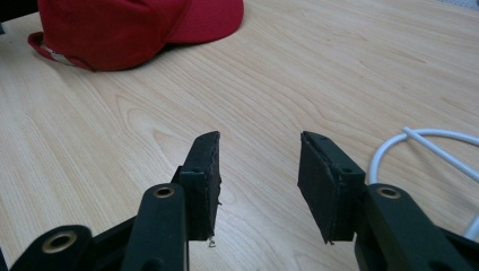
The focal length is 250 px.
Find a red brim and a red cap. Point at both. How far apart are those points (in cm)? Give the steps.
Red brim: pixel (210, 23), depth ≈ 31.4 cm
Red cap: pixel (104, 35), depth ≈ 26.2 cm
Gap in the image plane ≈ 11.4 cm
Depth gap = 31.4 - 26.2 = 5.2 cm
Distance = sqrt(gap in the image plane^2 + depth gap^2) = sqrt(11.4^2 + 5.2^2) = 12.5 cm
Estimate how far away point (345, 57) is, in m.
0.295
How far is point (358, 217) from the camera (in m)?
0.073
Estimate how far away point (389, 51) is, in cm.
30.1
